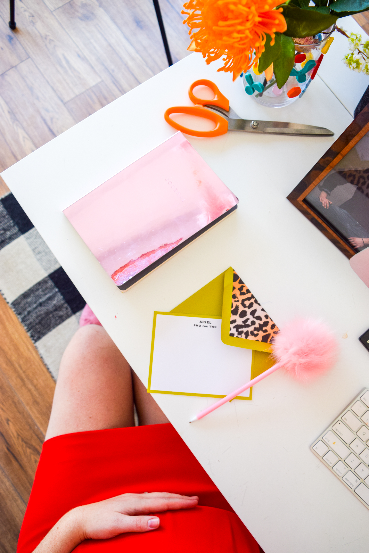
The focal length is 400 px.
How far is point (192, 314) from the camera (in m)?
0.529
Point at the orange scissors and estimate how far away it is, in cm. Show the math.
Pixel: (232, 118)
Endpoints: (169, 108), (331, 135)
Apparent span = sqrt((331 - 169)**2 + (135 - 108)**2) = 164 px
True span ~ 23.3 cm
Distance from the camera = focal length * true span / apparent span = 400 * 23.3 / 164 = 56.8 cm
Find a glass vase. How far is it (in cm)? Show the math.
Pixel: (291, 83)
Endpoints: (257, 101), (333, 30)
Apparent span = sqrt((333 - 257)**2 + (101 - 30)**2) = 104 px
True span ~ 14.5 cm
Distance from the camera = focal length * true span / apparent span = 400 * 14.5 / 104 = 55.8 cm
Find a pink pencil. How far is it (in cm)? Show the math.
Pixel: (294, 355)
Endpoints: (189, 421), (331, 332)
Apparent span = sqrt((331 - 189)**2 + (421 - 332)**2) = 168 px
True span ~ 21.4 cm
Distance from the camera = focal length * true span / apparent span = 400 * 21.4 / 168 = 51.0 cm
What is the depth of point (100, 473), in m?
0.591
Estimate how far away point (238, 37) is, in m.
0.377
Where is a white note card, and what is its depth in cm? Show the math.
Pixel: (195, 358)
Endpoints: (153, 341), (249, 378)
Apparent span = sqrt((249 - 153)**2 + (378 - 341)**2) = 103 px
True span ~ 13.5 cm
Distance from the camera = focal length * true span / apparent span = 400 * 13.5 / 103 = 52.4 cm
